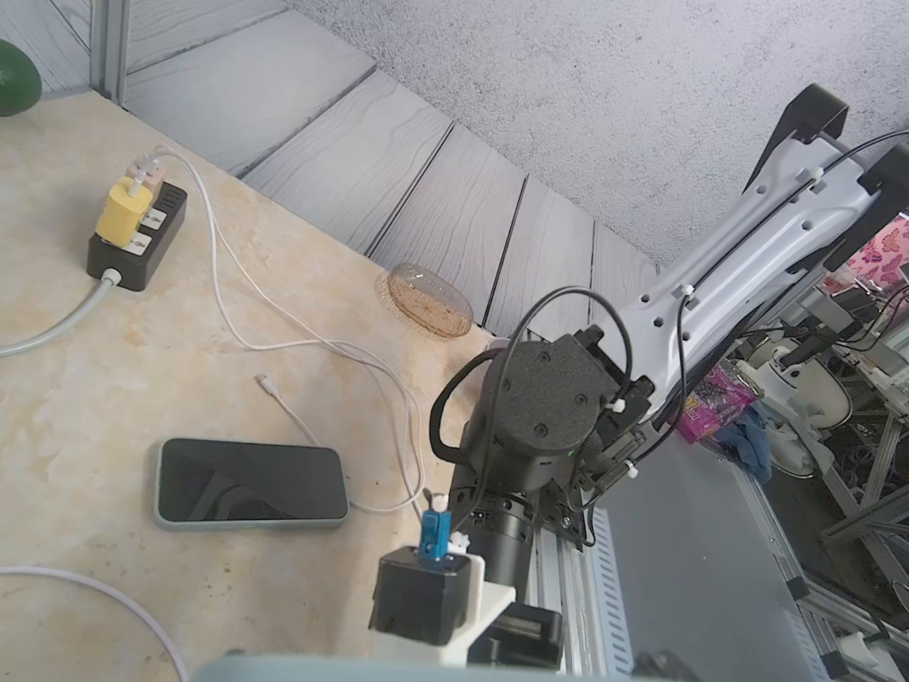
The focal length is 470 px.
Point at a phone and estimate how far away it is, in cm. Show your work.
Location: (224, 483)
Opposite edges: (157, 484), (344, 484)
Apparent span = 344 - 157 = 187 px
Physical span ≈ 14.3 cm
Distance from the camera = focal length × physical span / apparent span = 470 × 14.3 / 187 = 35.9 cm
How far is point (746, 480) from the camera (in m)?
0.896
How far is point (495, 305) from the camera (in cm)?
82.0
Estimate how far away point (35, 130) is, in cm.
50.9
